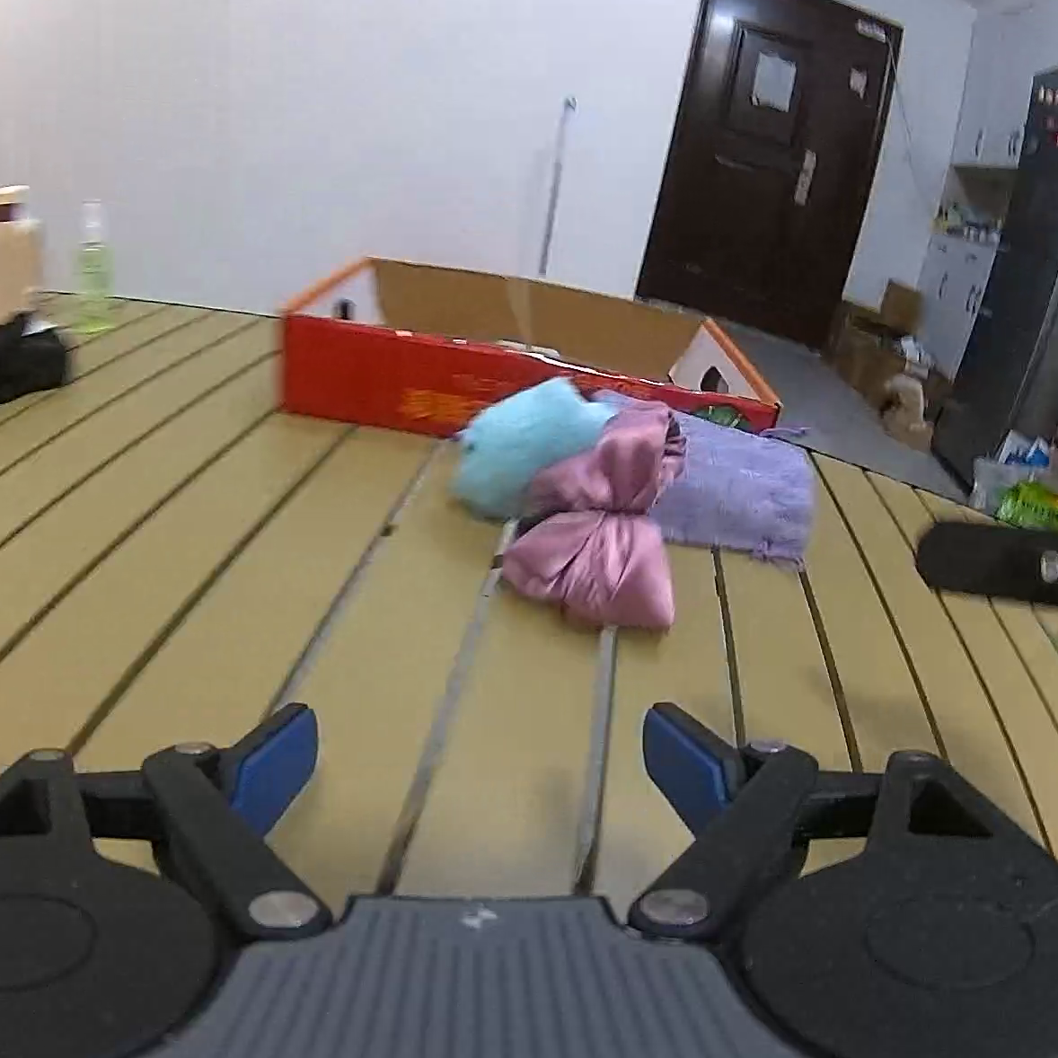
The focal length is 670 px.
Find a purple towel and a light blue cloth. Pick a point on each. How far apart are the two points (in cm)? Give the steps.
Purple towel: pixel (736, 487), depth ≈ 36.9 cm
Light blue cloth: pixel (530, 455), depth ≈ 31.9 cm
Gap across the image ≈ 12.5 cm
Depth gap = 36.9 − 31.9 = 5.0 cm
Total distance = √(gap across the image² + depth gap²) = √(12.5² + 5.0²) = 13.5 cm
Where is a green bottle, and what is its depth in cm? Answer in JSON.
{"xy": [92, 271], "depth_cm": 51.4}
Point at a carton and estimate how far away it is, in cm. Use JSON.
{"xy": [0, 249], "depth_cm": 47.2}
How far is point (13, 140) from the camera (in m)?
1.60
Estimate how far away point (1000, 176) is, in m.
2.13
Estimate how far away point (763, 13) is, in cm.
254.7
